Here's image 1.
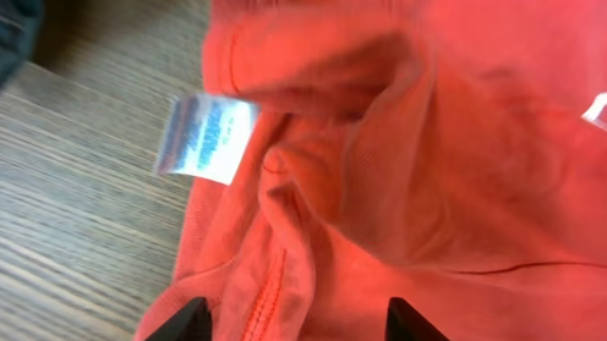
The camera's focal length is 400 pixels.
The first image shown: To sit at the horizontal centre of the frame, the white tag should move right.
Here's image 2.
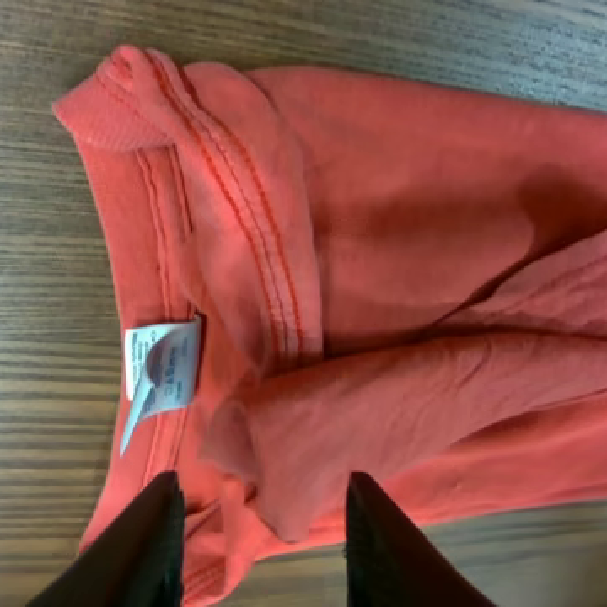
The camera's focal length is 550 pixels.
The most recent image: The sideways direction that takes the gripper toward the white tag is left.
